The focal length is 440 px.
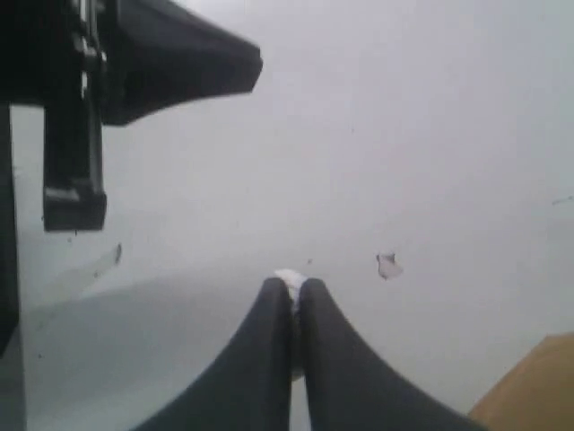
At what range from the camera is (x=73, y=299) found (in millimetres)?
325

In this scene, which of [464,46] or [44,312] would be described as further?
[464,46]

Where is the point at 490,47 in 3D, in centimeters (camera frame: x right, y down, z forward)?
(26.4, -19.3, 57.8)

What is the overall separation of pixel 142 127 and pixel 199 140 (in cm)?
5.3

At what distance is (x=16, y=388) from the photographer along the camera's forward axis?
0.955ft

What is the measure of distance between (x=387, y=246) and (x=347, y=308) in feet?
0.24

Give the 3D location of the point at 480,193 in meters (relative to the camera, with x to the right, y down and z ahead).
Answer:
(0.199, -0.003, 0.457)

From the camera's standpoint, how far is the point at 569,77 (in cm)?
57.9

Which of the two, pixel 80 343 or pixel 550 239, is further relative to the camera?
pixel 550 239

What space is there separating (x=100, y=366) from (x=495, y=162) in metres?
0.42

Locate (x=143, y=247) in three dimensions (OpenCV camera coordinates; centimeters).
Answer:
(-11.4, 4.1, 35.5)

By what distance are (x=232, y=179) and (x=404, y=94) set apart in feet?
0.76

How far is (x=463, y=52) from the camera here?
56.2 cm

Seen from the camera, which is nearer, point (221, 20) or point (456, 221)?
point (456, 221)

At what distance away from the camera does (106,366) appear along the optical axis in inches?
12.16

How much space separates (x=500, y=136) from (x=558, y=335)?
0.716 ft

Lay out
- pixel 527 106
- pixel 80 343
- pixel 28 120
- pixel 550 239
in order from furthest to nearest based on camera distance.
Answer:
pixel 527 106 > pixel 550 239 > pixel 28 120 > pixel 80 343

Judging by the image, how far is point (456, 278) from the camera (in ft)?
1.32

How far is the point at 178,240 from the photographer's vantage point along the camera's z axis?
36.4 cm

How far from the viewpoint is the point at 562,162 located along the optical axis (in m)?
0.50

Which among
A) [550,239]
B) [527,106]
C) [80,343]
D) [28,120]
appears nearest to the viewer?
[80,343]

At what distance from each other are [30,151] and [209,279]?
18.6cm

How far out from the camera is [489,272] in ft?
1.36
